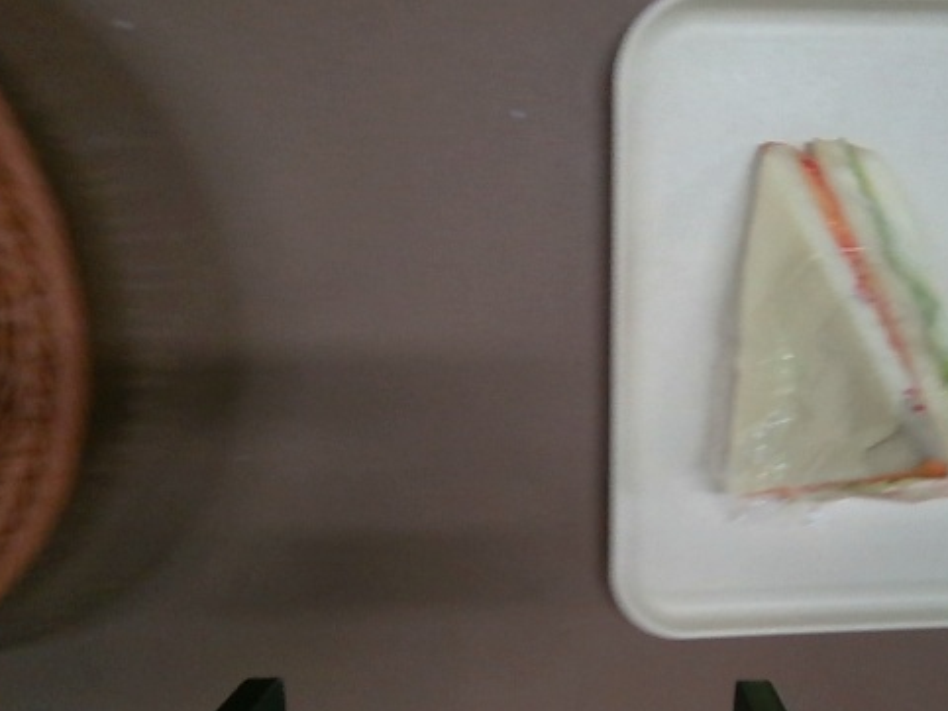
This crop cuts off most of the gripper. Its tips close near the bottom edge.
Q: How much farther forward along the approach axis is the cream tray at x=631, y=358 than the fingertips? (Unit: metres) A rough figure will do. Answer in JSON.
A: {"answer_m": 0.17}
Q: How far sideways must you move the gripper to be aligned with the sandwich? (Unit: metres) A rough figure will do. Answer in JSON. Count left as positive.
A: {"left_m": -0.12}
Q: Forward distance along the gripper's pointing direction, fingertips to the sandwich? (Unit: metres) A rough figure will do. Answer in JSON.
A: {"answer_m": 0.14}
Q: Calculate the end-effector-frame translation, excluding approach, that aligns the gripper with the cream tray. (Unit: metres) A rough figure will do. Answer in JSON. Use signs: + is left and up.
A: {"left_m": -0.04, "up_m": 0.06}
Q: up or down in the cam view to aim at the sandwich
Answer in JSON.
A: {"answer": "up"}
